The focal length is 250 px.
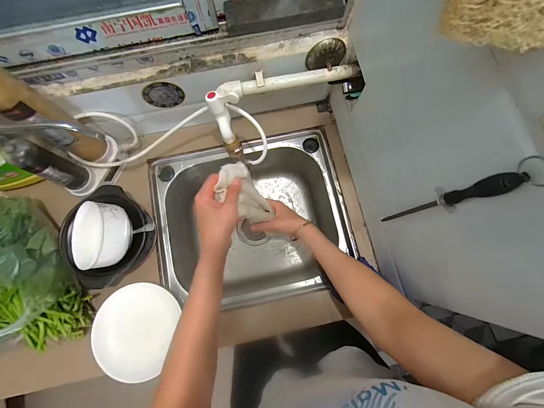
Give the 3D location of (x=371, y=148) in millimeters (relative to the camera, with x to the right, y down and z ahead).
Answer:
(185, -104, 473)

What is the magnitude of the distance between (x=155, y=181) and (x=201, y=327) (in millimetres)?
396

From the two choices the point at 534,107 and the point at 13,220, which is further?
the point at 13,220

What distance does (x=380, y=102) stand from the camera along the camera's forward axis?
0.415 m

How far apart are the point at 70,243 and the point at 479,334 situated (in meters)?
0.673

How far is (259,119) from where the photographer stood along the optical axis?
0.642 m

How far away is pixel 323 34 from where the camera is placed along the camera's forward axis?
468mm

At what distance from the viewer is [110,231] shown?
0.454 meters

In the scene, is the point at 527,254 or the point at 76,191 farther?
the point at 76,191

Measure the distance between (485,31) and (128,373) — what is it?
70.8cm

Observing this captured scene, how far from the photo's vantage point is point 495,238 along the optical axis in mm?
268

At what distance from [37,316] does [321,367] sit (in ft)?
1.617

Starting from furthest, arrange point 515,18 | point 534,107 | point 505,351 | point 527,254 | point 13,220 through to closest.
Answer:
point 13,220
point 505,351
point 527,254
point 534,107
point 515,18

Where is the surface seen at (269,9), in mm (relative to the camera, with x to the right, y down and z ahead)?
(-4, -321, 421)

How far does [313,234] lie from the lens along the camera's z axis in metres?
0.503

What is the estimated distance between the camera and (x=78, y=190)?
530 mm

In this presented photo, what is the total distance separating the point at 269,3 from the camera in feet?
1.399

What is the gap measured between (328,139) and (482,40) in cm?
45.8

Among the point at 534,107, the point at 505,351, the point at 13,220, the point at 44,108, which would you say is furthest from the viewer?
the point at 13,220

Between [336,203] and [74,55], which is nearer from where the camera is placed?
[74,55]

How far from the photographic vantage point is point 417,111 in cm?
33.5

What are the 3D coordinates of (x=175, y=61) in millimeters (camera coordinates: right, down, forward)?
(-173, -257, 458)

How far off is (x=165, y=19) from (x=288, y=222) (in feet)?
1.359
